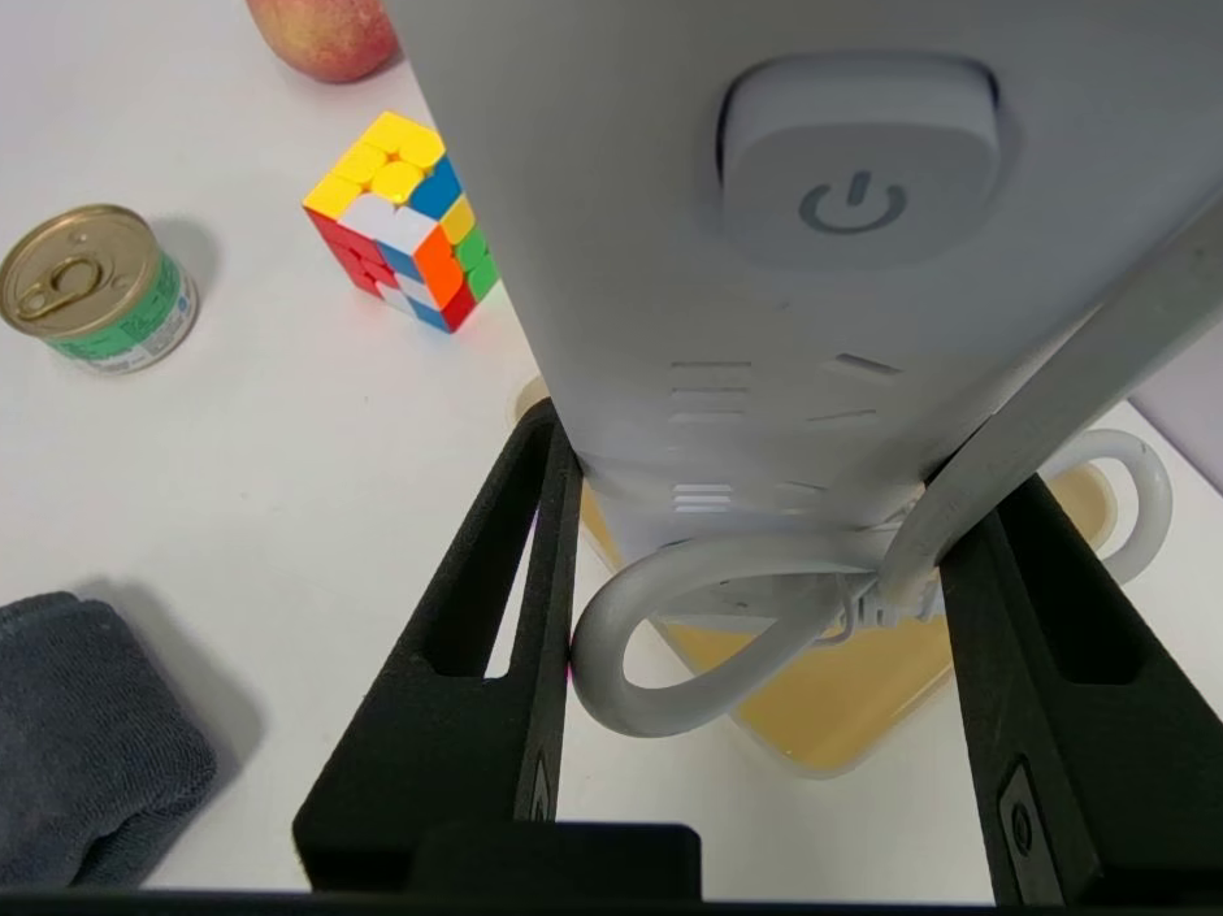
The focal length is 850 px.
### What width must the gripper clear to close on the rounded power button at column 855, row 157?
The rounded power button at column 855, row 157: about 0.7 in.

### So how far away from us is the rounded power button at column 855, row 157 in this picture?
Somewhere near 2.2 in.

